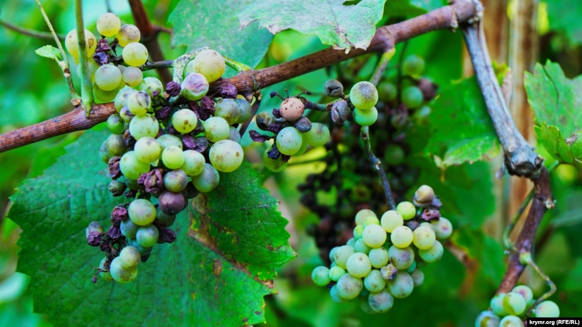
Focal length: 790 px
distance camera the bunch of blackened grapes at pixel <164, 158> The bunch of blackened grapes at pixel <164, 158> sits about 0.323 m away.
The unripe green grape at pixel <207, 65> or the green grape leaf at pixel <461, 126>, which one's closer? Looks like the unripe green grape.
Find the depth of the grape stem at pixel <377, 167>. Somewhere near 0.384 m.
